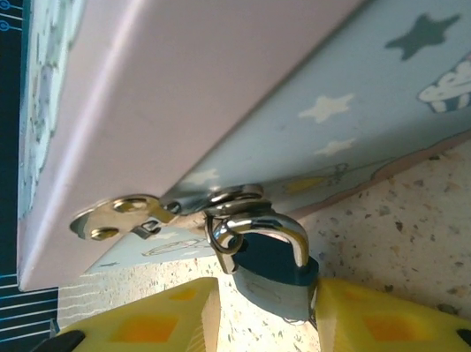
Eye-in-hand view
In this picture, the silver hasp at (125, 209) is left of the gripper or right?
Left
Find the gripper displacement, left-right and up-down in the camera view, that aligns it with the padlock at (272, 267). Report lengths in cm.
0.1 centimeters to the right; 0.7 centimeters up
Looking at this wrist-camera photo, should the end effector go up or down to be pointed right at the light-blue Cinnamoroll tin at (209, 67)?
Up
Where is the light-blue Cinnamoroll tin at (209, 67) left-right relative to the gripper fingers, and how far (cm)?
0.7 centimeters to the left
